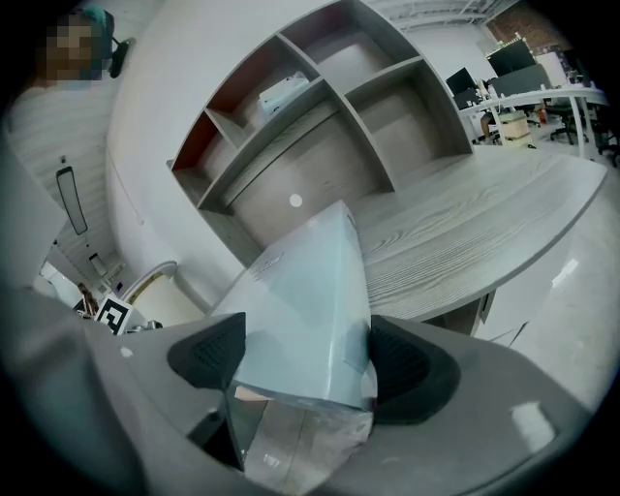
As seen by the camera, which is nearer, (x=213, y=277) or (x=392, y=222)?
(x=392, y=222)

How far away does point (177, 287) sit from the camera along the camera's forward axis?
1075mm

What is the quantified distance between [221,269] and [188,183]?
575mm

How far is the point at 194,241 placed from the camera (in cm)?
80.4

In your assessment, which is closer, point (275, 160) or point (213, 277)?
point (275, 160)

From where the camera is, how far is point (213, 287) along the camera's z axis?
1.029 metres

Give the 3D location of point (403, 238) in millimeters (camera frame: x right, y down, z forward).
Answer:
(125, -9, 176)

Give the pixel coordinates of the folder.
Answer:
[305,292]

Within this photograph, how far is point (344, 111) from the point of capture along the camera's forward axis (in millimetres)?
302

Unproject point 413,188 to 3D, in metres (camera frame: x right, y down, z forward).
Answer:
(0.234, -0.129, 0.278)

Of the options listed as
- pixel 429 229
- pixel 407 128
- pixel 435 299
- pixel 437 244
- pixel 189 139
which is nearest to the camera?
pixel 435 299

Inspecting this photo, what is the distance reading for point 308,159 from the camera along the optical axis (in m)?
0.443

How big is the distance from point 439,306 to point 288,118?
50.3 centimetres

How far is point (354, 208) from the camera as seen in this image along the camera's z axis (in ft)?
1.336

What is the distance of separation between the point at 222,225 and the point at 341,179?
1.656 ft

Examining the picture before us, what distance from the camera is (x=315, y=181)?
1.570 ft

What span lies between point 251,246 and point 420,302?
659mm

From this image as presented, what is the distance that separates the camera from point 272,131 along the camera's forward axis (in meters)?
0.358
